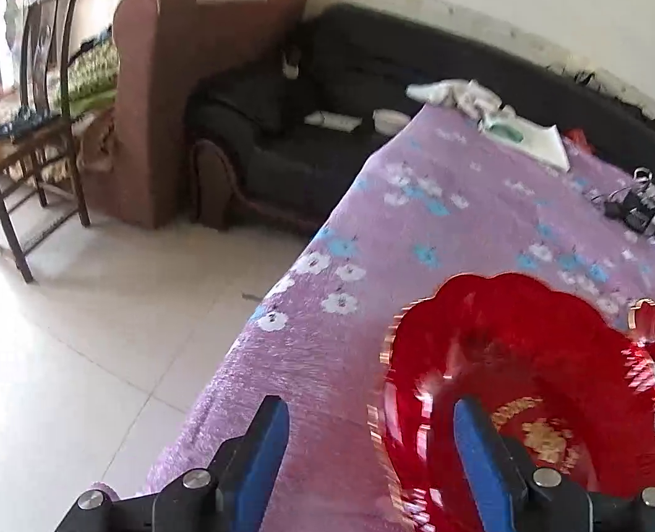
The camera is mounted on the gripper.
Using depth, how far is the surface at (x=284, y=372) from the surface at (x=426, y=318), in centimeters? Tell me briefly.
Somewhere around 7.8 cm.
For the log: distance between the surface at (x=554, y=219) and the surface at (x=608, y=299), in centimeters? Answer in a sentence.
My estimate is 12.2 cm.
Of the surface at (x=554, y=219) and the surface at (x=284, y=372), which has the smaller depth? Answer in a sentence.
The surface at (x=284, y=372) is nearer the lens.
I need to know if the surface at (x=165, y=85) is closer than 60 cm to the camera.
no
Find the real distance, not the image one, between the surface at (x=622, y=416) and the surface at (x=165, y=85). (in centimeters) Tell me briefly.
132.0 cm or so.
